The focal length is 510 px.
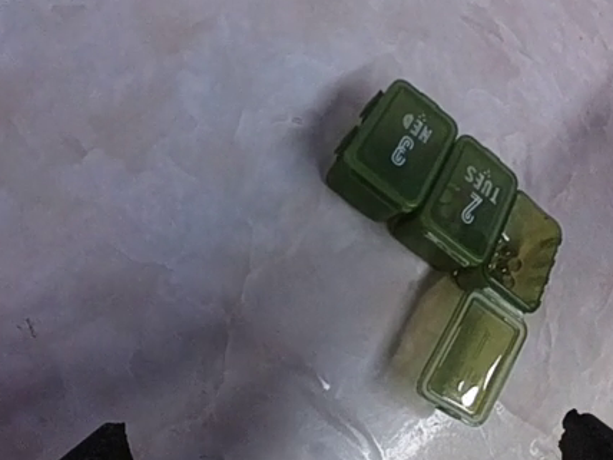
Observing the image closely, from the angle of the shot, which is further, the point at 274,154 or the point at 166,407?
the point at 274,154

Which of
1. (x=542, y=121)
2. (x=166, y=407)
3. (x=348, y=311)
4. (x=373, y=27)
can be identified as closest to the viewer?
(x=166, y=407)

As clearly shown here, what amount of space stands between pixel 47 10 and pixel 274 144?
0.09 m

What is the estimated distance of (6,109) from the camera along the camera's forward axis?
137 millimetres

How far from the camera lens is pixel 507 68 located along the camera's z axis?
0.22m

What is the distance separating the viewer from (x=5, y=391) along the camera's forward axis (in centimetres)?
12.1

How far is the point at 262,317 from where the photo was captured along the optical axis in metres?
0.15

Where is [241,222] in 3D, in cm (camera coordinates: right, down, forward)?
(-2.0, -0.2, 15.7)

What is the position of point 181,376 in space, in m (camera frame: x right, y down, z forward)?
(-0.036, 0.042, 0.139)

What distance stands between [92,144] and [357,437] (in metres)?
0.12

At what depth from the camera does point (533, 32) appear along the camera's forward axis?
0.23 metres

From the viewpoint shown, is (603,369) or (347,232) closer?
(347,232)

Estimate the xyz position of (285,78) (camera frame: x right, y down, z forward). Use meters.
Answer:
(-0.008, -0.054, 0.174)

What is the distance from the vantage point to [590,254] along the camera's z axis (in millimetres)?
209

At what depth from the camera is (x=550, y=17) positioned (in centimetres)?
24.4

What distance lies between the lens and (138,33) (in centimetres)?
15.8

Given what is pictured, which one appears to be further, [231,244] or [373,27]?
[373,27]

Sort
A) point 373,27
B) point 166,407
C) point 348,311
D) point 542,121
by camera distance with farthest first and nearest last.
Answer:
point 542,121, point 373,27, point 348,311, point 166,407

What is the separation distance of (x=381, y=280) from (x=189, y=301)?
64 mm

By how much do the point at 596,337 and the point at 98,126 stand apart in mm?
218

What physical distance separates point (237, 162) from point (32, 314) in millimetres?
79

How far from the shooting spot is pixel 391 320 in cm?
16.6

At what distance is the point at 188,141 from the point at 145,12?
0.05m
